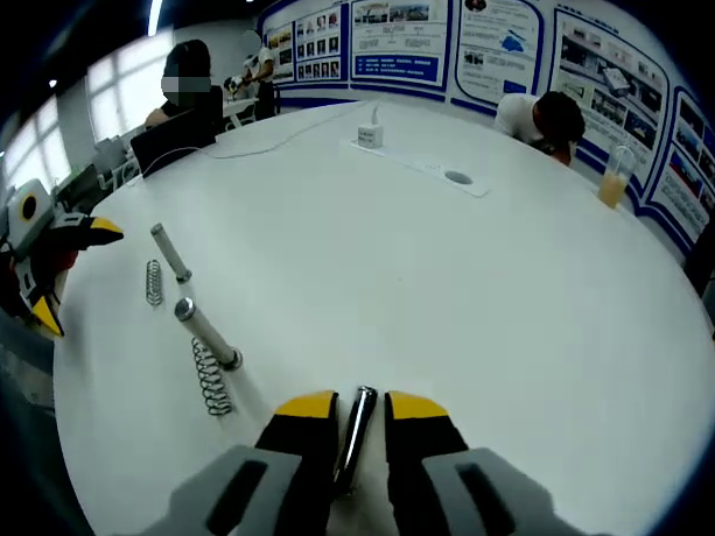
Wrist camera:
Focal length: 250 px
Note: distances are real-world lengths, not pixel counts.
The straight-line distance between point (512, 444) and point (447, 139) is 55.9 cm.
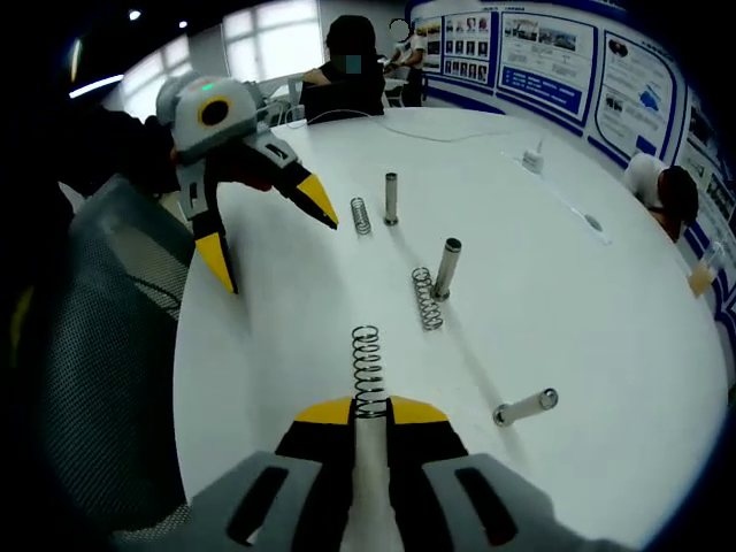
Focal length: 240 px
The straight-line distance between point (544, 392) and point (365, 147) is 45.3 cm.
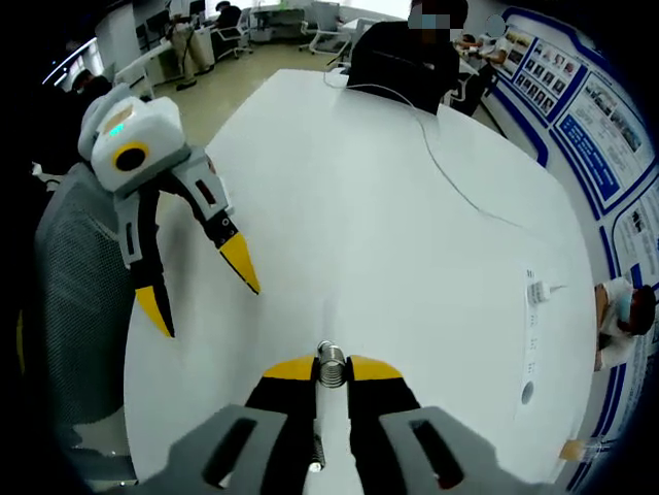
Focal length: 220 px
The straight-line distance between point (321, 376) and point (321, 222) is 18.2 cm.
